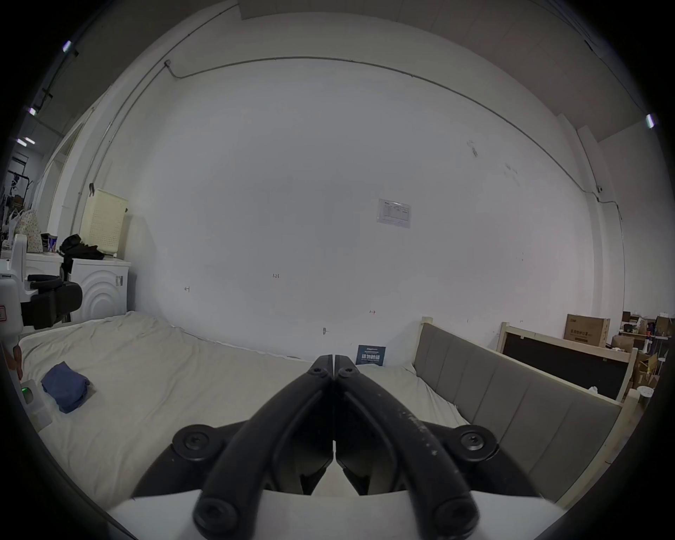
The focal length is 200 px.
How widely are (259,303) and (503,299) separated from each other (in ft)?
5.978

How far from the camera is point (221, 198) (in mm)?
1140

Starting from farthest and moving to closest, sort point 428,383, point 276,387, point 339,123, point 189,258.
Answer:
point 339,123, point 189,258, point 428,383, point 276,387

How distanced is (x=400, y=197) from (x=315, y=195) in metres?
0.551

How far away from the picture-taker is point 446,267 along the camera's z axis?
1.227 meters

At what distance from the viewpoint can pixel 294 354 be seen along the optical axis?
1.140m

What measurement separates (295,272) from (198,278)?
676 mm

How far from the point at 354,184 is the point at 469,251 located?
948 mm

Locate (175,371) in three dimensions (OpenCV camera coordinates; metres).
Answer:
(-0.659, 0.410, 0.562)

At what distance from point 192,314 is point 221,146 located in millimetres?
1232

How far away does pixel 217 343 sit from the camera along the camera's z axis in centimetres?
99.6

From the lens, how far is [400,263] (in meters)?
1.208

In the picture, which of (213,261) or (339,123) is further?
(339,123)

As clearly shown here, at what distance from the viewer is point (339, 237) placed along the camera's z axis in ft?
3.899

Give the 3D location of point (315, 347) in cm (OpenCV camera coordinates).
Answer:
(-13.7, 46.5, 115.2)

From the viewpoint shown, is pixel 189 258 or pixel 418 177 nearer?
pixel 189 258

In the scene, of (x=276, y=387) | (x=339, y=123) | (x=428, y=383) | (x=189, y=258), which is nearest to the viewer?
(x=276, y=387)

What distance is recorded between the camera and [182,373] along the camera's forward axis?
576 millimetres

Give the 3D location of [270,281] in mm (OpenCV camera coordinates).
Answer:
(-402, 65, 1151)

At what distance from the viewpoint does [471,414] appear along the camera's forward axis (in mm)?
481

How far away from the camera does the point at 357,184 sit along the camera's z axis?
3.955ft

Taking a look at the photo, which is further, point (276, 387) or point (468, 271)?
point (468, 271)

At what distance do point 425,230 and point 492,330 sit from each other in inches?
38.65
